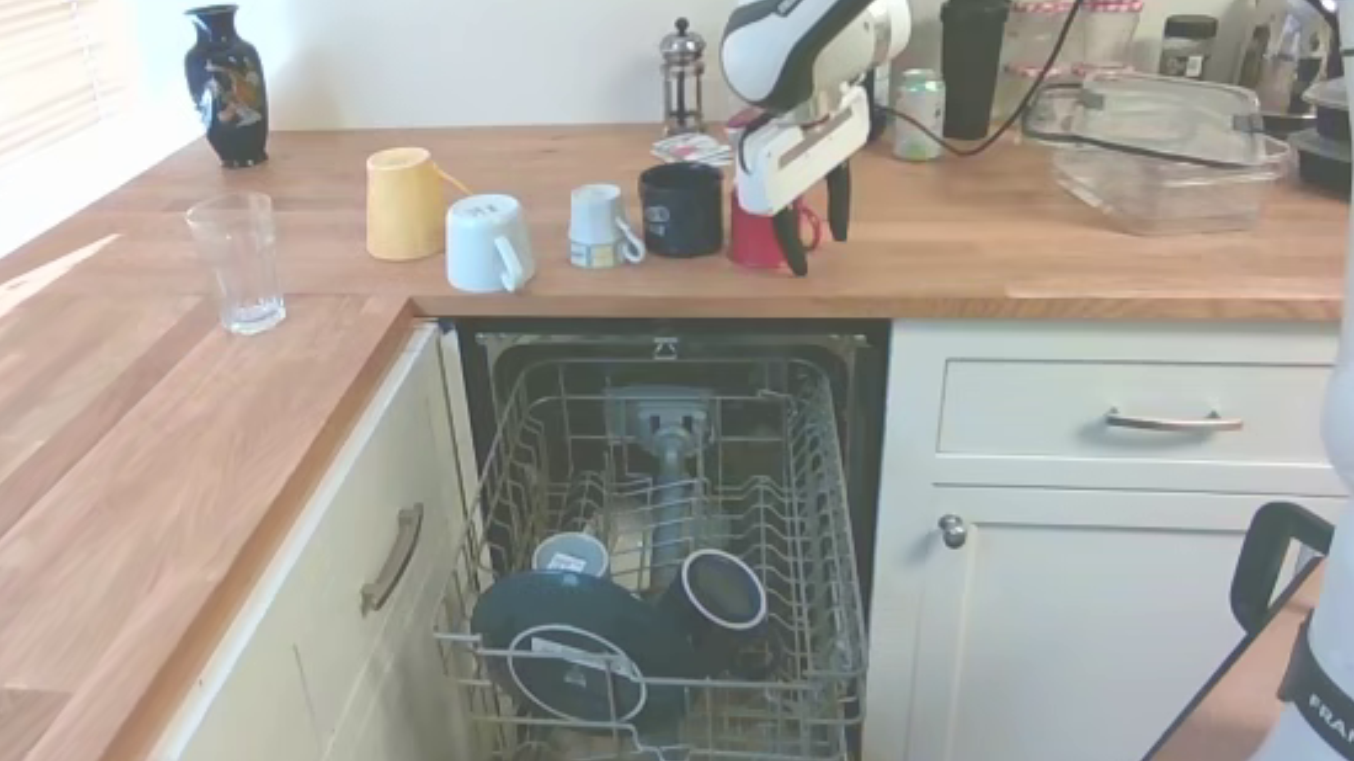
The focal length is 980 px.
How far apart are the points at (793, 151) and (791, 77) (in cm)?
18.3
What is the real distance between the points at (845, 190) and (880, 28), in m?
0.261
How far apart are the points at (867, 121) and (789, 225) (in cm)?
15.5
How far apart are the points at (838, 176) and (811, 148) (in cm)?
7.7
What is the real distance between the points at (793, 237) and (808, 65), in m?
0.263
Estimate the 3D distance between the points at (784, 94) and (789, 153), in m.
0.161
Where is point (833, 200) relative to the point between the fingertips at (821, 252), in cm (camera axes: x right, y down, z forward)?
1.4, -5.7, 0.2
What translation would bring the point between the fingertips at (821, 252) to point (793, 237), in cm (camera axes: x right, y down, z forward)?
-4.2, -1.6, -5.6
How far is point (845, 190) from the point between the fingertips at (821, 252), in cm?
7.2
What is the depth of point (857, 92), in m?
1.023
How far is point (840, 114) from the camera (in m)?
1.025
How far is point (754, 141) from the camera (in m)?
0.950
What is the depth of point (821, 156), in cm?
100.8
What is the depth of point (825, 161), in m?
1.016
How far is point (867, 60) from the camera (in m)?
0.850
